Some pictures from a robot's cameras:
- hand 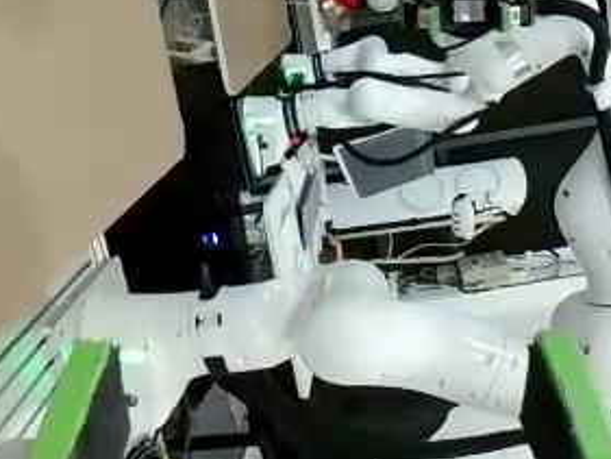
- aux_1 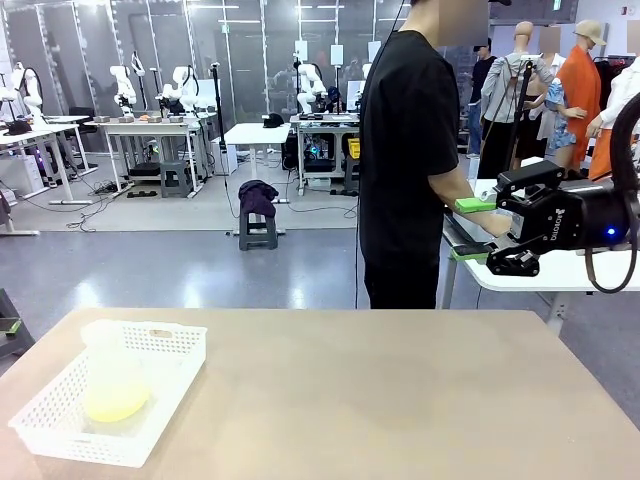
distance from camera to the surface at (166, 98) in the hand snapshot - 104.8 cm
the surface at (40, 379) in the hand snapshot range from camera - 87.6 cm
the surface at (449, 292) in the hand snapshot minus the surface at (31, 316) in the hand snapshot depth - 401.7 cm
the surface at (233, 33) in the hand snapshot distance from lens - 199.8 cm
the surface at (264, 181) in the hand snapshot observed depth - 212.9 cm
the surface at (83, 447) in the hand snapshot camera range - 11.8 cm
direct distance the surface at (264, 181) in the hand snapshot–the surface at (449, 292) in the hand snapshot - 298.9 cm
